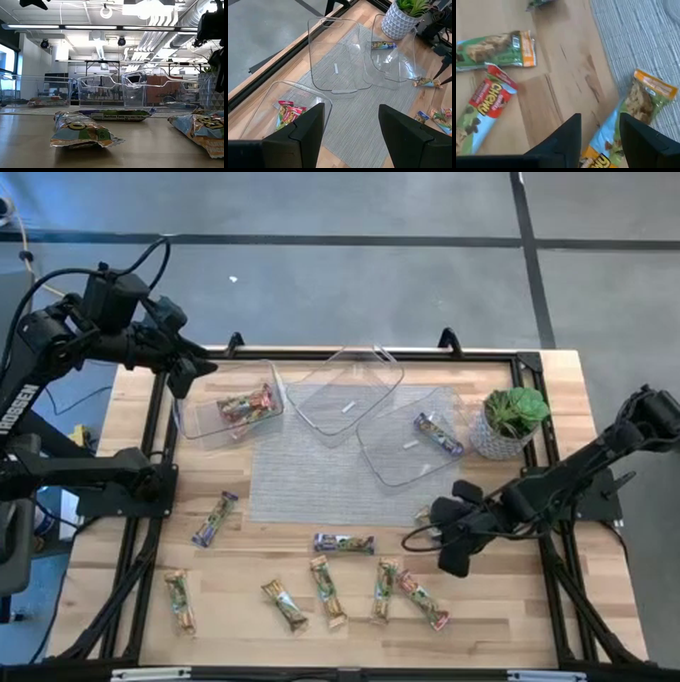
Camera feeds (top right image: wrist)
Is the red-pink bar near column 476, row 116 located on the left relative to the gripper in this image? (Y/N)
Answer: Y.
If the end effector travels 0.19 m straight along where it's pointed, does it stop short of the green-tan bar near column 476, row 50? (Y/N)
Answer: N.
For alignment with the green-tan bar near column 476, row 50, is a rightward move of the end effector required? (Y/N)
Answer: N.
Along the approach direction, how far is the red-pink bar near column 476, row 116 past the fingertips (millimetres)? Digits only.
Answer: 44
